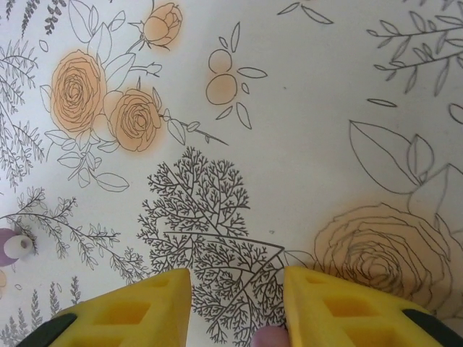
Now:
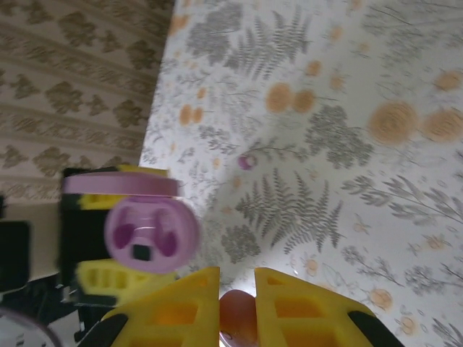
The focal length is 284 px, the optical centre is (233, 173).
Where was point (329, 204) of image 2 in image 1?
out of view
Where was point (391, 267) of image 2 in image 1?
out of view
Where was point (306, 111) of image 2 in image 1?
[142, 152]
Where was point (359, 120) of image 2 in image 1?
[286, 226]
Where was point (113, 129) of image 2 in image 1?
out of view
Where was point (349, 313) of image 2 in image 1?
on the gripper
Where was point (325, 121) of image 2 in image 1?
[191, 196]
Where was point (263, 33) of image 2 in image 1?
out of view
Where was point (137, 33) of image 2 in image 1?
out of view
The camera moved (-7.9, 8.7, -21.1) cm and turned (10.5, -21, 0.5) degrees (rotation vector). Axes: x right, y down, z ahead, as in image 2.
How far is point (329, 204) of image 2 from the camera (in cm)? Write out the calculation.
Same point in image 1: out of view, so can't triangulate
Depth by eye ~ 30.2 cm
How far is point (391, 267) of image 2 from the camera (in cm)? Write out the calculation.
Same point in image 1: out of view, so can't triangulate
Depth by eye ~ 25.2 cm
